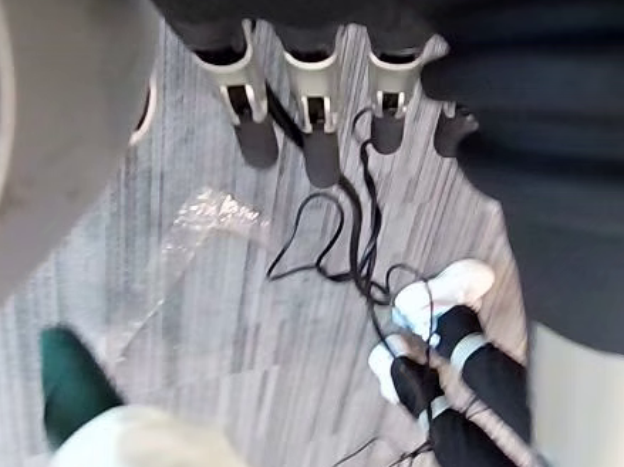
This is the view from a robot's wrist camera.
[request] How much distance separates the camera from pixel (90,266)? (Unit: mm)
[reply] Around 649 mm
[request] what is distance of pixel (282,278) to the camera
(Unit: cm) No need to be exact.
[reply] Around 80 cm
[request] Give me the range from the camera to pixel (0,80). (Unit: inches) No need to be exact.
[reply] Around 4 in
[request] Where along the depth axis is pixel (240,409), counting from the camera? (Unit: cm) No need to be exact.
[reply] Around 93 cm
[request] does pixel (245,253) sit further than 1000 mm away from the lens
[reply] No
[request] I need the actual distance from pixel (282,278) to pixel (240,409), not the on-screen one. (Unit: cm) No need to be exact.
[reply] Around 32 cm
